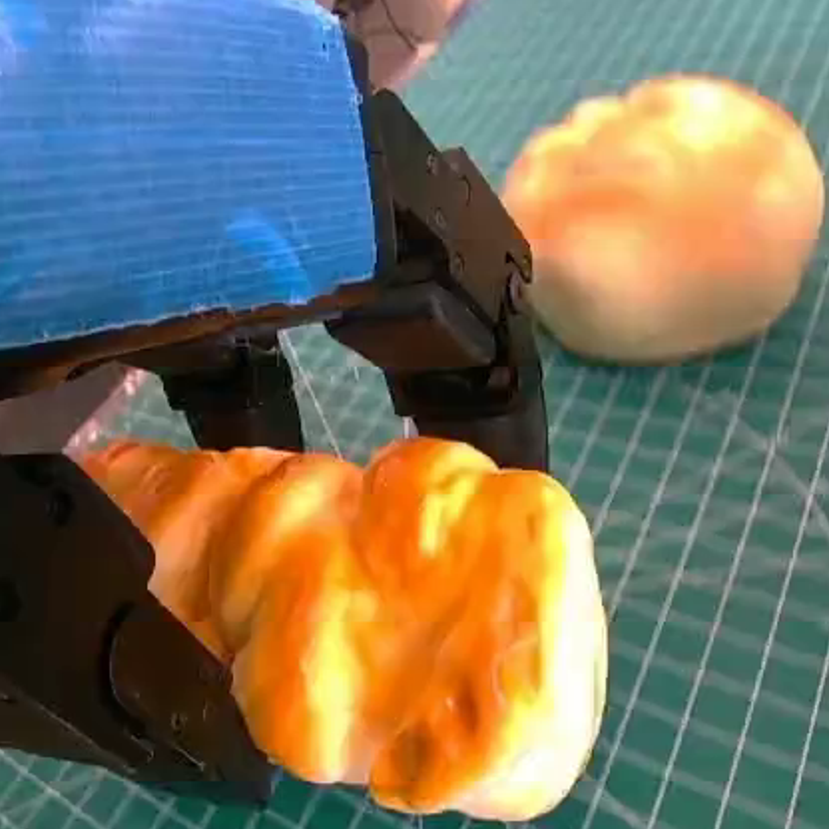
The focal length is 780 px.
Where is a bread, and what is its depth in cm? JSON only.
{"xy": [666, 206], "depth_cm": 17.0}
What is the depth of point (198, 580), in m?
0.110
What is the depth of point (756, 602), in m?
0.150
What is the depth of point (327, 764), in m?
0.103
